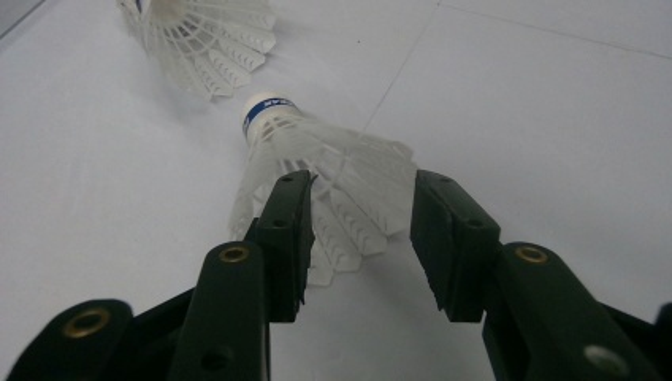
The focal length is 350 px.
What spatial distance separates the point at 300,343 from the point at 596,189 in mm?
127

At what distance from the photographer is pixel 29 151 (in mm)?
178

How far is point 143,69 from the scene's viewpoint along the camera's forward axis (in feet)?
0.633

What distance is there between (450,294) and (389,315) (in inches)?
2.03

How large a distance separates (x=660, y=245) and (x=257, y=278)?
0.143 meters

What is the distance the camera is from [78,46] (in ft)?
0.683

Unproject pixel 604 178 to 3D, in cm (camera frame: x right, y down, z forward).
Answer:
(10.6, -0.5, 13.4)

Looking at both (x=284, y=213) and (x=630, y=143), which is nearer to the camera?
(x=284, y=213)

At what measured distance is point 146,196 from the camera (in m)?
0.158

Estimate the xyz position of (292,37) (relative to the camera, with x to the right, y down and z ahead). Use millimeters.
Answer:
(-23, -84, 188)

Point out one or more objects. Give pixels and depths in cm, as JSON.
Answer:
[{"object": "white feathered shuttlecock", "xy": [333, 150], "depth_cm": 14.5}]

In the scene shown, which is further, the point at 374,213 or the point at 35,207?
the point at 35,207

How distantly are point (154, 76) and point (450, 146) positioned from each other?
0.161 metres

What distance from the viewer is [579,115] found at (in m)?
0.147

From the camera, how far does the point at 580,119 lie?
0.146m

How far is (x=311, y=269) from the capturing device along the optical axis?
133 mm

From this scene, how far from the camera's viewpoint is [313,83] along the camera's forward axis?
17.2 centimetres

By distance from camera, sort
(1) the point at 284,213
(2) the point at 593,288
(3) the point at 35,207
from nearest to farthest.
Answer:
(1) the point at 284,213, (2) the point at 593,288, (3) the point at 35,207
